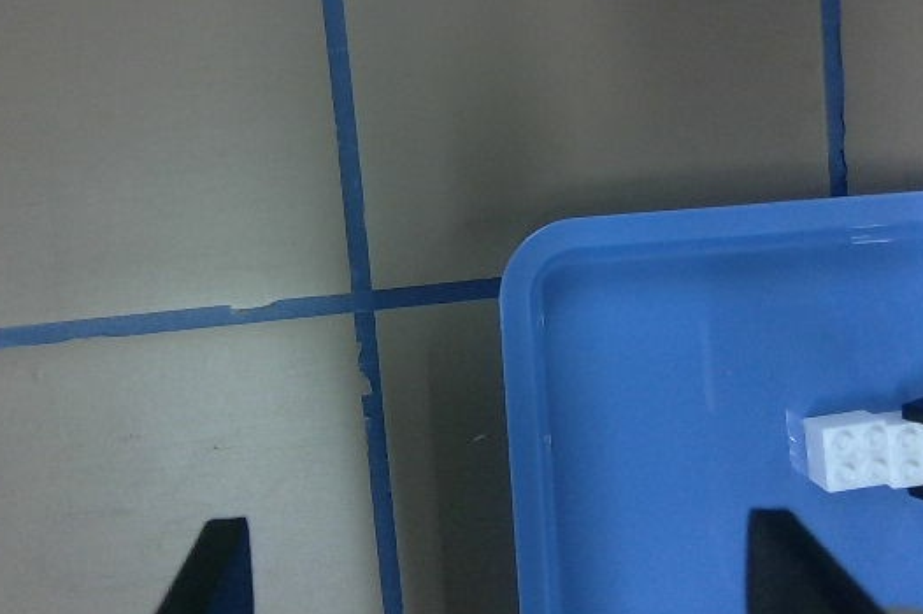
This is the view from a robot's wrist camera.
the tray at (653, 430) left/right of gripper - right
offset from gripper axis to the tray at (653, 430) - right by 97 mm / down by 65 mm
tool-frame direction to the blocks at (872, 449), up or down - down
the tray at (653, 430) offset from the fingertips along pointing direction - 240 mm
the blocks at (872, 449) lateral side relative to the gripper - right
